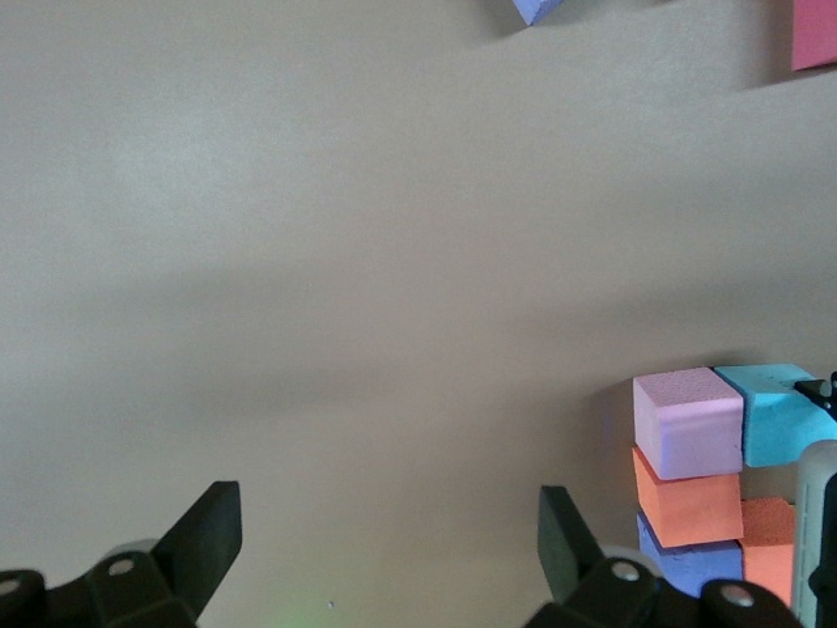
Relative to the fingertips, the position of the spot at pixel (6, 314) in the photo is higher.
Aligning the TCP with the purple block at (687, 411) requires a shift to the right.
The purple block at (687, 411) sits 36.8 cm from the camera.
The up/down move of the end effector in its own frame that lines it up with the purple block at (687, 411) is 2.2 cm down.
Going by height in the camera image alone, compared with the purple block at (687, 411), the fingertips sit lower.
